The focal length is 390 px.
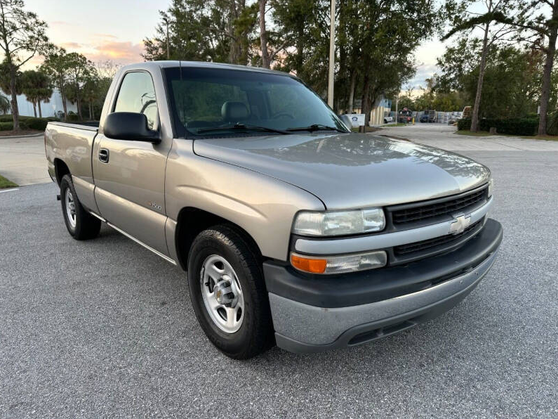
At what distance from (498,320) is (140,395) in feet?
8.17

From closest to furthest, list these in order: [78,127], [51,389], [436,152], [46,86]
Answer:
[51,389] → [436,152] → [78,127] → [46,86]

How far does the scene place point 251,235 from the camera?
2.03m

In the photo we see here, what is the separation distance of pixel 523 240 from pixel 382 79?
28.2 meters

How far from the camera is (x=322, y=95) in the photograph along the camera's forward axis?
26030 mm

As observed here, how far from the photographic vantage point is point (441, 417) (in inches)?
77.1

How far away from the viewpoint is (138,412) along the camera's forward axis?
2.01m

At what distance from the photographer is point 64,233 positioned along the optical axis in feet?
16.7

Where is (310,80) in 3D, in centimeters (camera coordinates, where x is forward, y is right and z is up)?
(2398, 195, 795)

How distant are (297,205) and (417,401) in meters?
1.25

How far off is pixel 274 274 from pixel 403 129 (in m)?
41.6

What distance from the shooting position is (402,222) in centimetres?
197

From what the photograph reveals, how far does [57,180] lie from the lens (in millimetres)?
4967

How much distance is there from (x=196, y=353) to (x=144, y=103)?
197cm

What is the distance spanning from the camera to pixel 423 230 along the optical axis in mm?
1996

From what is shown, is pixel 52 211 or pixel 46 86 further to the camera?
pixel 46 86

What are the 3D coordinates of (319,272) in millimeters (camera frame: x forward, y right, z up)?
(1850, 190, -299)

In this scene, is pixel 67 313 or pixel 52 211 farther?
pixel 52 211

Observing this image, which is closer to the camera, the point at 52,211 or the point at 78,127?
the point at 78,127

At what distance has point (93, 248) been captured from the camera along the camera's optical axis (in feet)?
14.8

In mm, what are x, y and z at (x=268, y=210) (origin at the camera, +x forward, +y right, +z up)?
(1930, -52, -5)

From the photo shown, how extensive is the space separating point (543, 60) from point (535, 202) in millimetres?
29300

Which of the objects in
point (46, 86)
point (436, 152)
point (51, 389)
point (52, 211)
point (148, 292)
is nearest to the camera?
point (51, 389)
